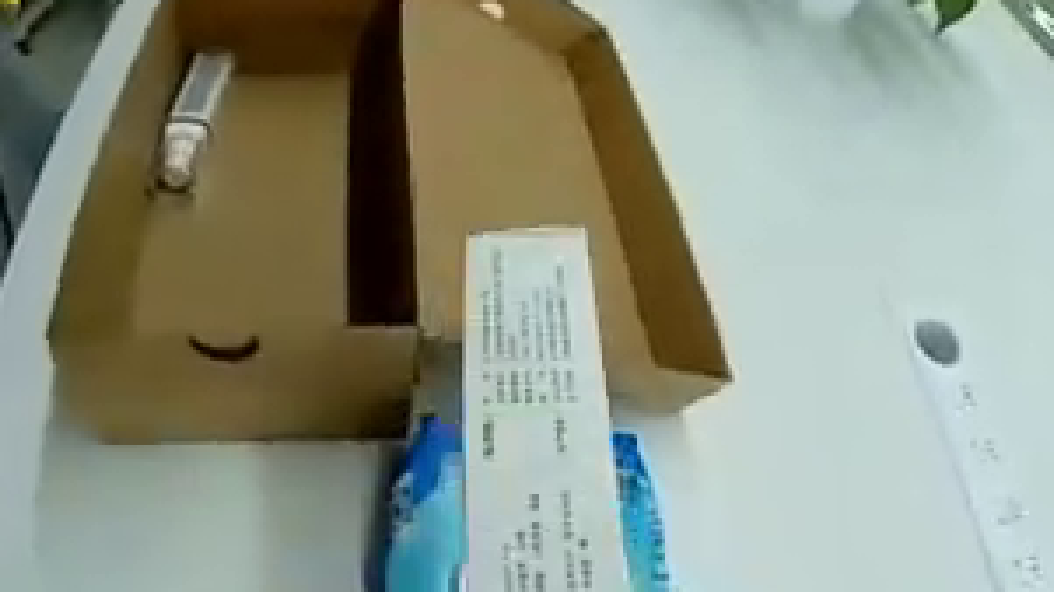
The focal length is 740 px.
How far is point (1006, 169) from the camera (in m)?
0.633
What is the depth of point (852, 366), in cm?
43.4
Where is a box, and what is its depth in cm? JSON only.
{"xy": [365, 201], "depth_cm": 42.2}
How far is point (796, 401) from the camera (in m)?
0.408
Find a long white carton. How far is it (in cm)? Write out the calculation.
Location: (537, 516)
Edges: (467, 524), (620, 514)
Apparent size = √((620 - 467)² + (524 - 514)²) = 153 px
Real size ≈ 2.6 cm
Distance = focal length · real size / apparent size = 740 · 2.6 / 153 = 12.6 cm
